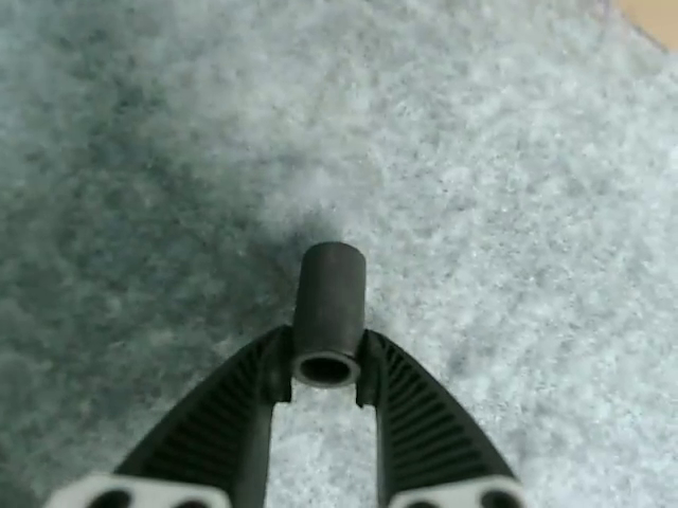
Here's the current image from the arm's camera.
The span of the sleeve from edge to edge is 1.8 cm.
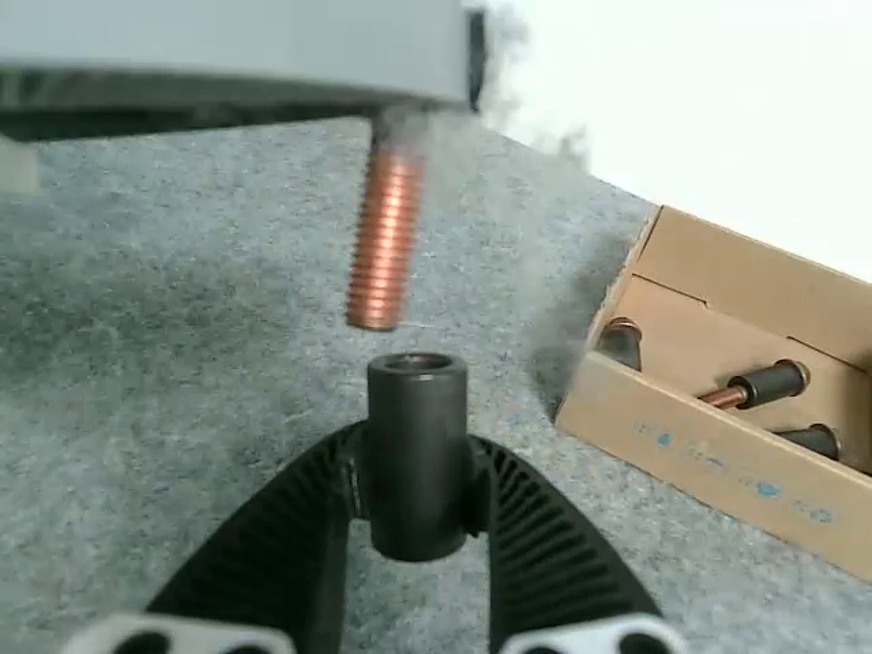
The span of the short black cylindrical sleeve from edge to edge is 2.2 cm.
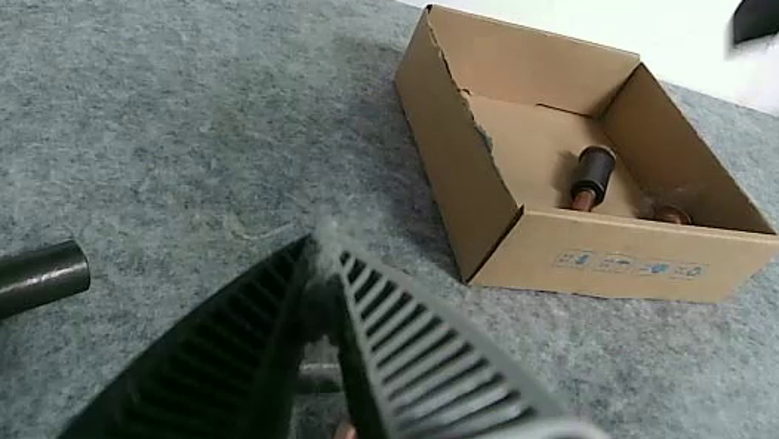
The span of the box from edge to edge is 18.1 cm.
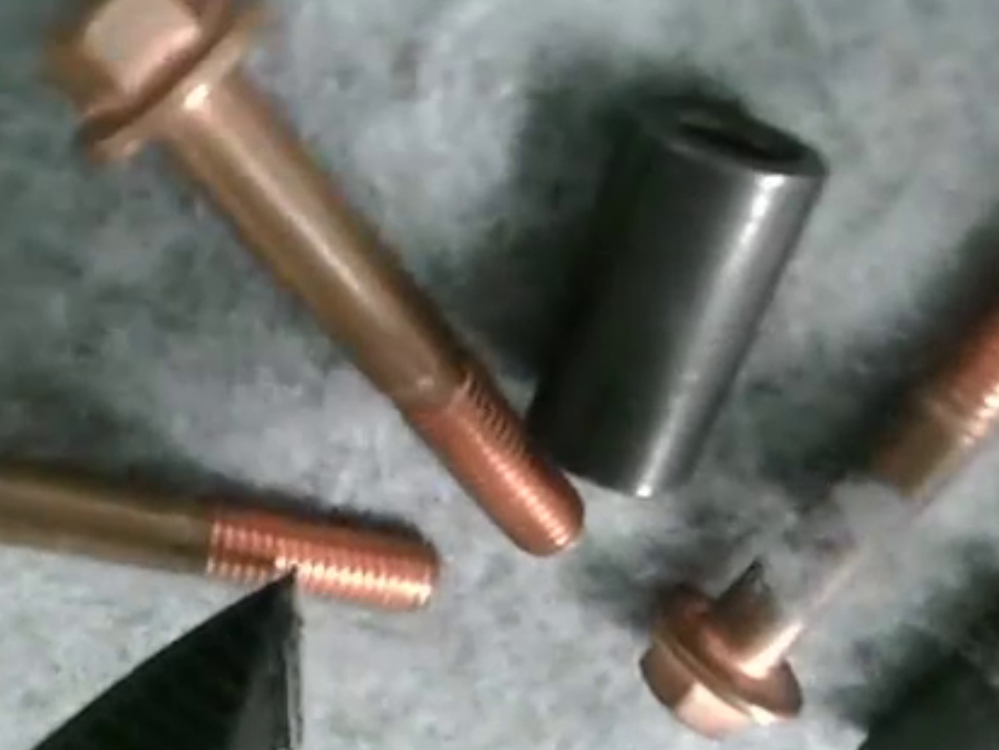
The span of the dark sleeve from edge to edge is 1.6 cm.
